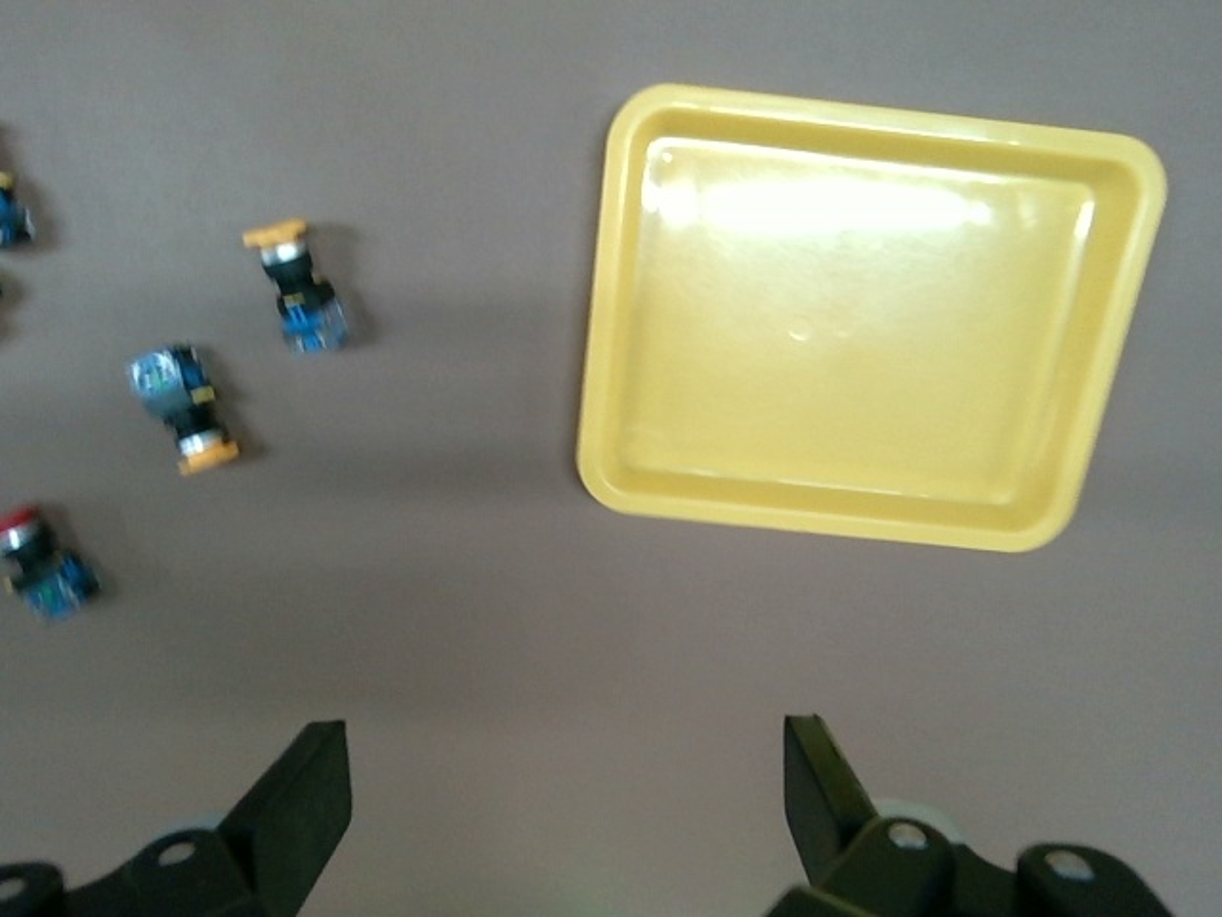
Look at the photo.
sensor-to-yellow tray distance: 49.7 centimetres
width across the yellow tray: 33.8 centimetres
